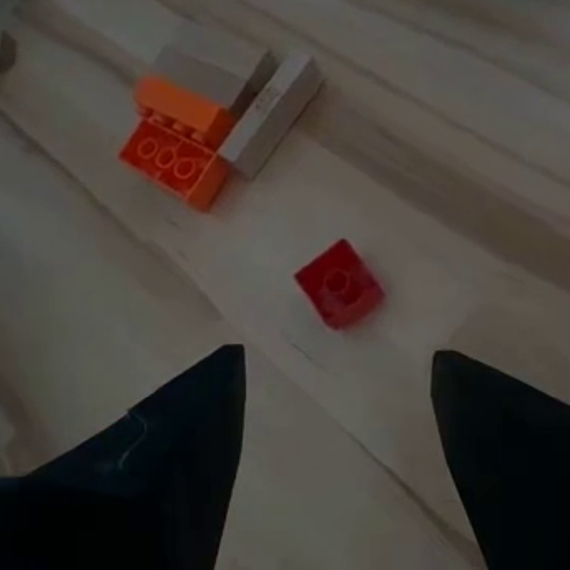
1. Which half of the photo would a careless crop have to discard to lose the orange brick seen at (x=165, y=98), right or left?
left
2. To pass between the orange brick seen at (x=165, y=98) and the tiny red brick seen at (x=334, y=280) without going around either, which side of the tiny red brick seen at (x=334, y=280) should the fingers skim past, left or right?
left
